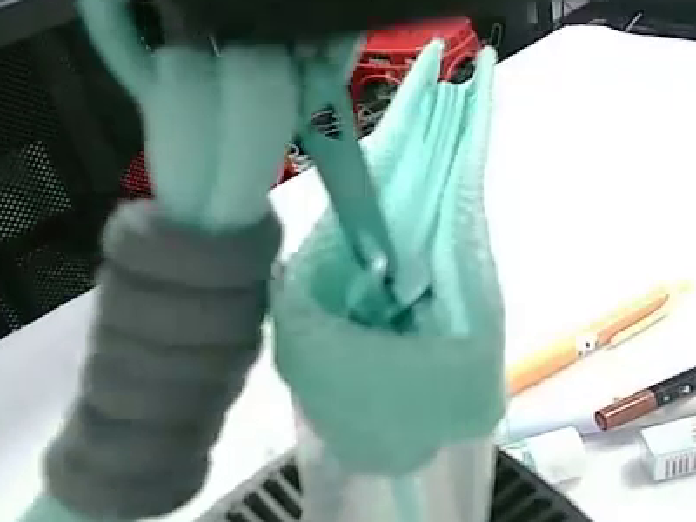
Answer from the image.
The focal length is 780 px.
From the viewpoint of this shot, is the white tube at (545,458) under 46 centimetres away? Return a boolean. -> True
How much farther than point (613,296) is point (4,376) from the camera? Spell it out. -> Seven centimetres
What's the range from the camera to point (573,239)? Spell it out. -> Forty-three centimetres
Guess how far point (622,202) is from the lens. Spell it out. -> Forty-five centimetres
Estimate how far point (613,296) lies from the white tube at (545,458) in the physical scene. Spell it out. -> Eleven centimetres
